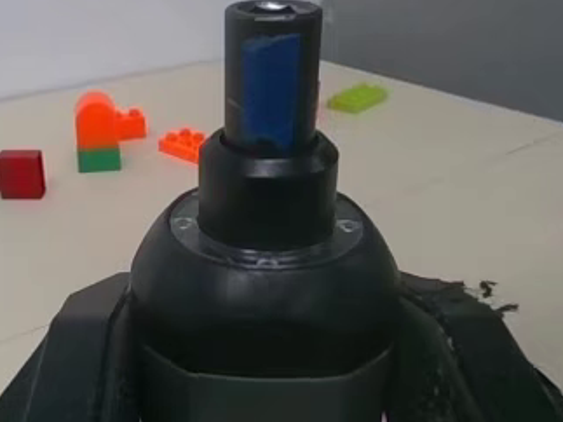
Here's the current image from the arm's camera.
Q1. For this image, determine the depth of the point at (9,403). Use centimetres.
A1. Approximately 6.5 centimetres.

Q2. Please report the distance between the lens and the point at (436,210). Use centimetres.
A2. Approximately 46.2 centimetres.

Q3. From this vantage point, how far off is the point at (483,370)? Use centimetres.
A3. Approximately 7.0 centimetres.

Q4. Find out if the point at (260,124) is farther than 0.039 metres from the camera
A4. Yes.

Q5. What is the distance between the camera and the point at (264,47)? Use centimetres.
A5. Approximately 7.1 centimetres.

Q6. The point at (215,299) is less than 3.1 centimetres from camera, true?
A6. No.

